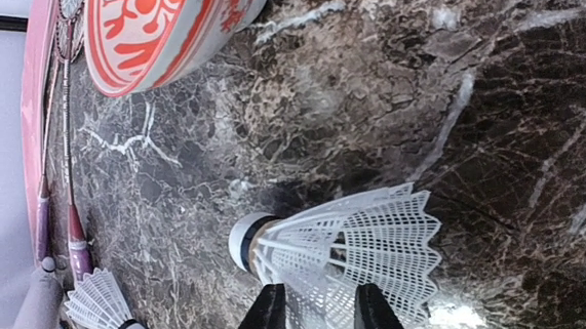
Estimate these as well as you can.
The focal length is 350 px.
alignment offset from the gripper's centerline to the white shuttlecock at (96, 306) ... Left 0.19 meters, down 0.16 meters.
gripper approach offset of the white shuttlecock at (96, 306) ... 0.08 meters.
